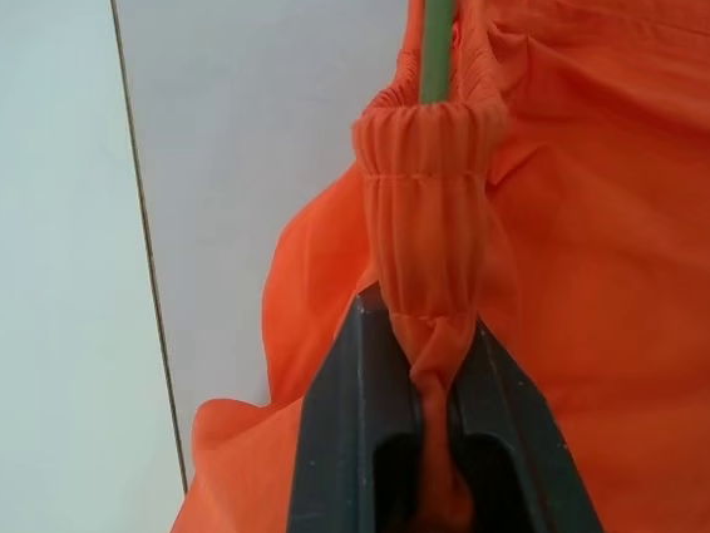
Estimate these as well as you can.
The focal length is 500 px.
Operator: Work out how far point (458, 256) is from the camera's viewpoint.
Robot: 6.5 cm
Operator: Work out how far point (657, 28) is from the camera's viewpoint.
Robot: 14.0 cm
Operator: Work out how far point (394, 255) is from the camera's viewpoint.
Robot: 6.5 cm
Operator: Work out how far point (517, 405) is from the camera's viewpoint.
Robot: 6.4 cm
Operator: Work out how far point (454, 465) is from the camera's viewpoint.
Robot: 6.5 cm
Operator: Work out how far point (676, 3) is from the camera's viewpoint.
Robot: 13.9 cm
